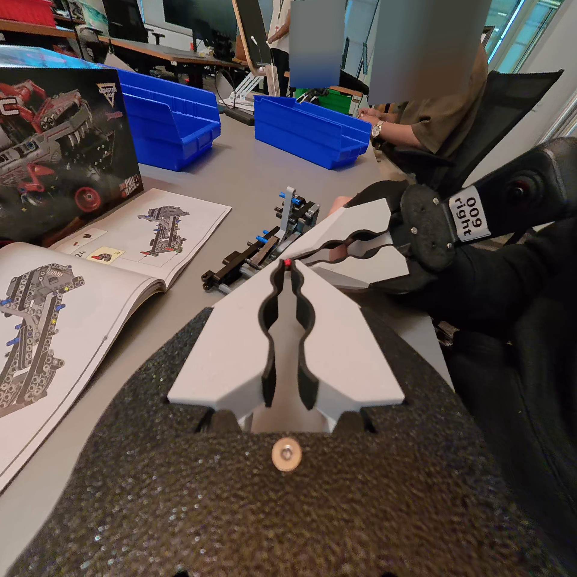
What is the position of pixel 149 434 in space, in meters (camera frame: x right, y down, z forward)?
(-0.033, 0.034, 0.057)

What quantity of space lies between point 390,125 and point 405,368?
1243 mm

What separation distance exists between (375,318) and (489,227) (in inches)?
6.06

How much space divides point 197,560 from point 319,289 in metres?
0.086

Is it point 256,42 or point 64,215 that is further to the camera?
point 256,42

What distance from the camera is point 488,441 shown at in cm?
18.9

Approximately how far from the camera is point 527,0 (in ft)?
9.768

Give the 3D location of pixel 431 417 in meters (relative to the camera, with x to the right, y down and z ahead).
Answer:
(0.036, 0.032, 0.061)

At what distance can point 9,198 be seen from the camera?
207 mm

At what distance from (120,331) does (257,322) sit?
0.500 feet

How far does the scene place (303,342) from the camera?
8.2 centimetres

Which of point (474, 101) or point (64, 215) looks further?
point (474, 101)

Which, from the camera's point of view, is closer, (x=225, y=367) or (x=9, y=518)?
(x=225, y=367)

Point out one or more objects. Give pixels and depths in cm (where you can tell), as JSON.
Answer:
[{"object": "open instruction booklet", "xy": [93, 281], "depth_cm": 19.9}, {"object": "small red pin", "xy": [287, 263]}, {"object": "grey table", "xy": [249, 168], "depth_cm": 52.7}]

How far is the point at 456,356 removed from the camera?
10.23 inches

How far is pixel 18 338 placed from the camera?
0.172 meters

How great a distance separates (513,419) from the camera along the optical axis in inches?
7.44

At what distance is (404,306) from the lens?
29.3 centimetres
